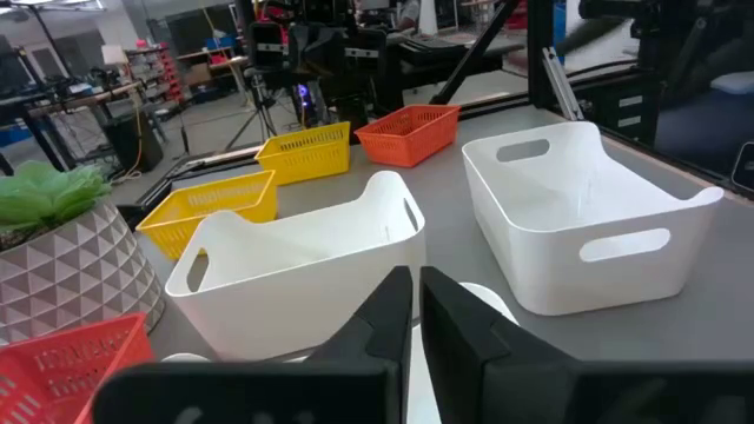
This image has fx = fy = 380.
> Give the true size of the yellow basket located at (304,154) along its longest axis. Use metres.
~0.16 m.
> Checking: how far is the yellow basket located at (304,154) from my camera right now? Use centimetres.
~69 cm.
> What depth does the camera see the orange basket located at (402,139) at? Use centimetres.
~64 cm.
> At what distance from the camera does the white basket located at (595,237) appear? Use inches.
~10 in.
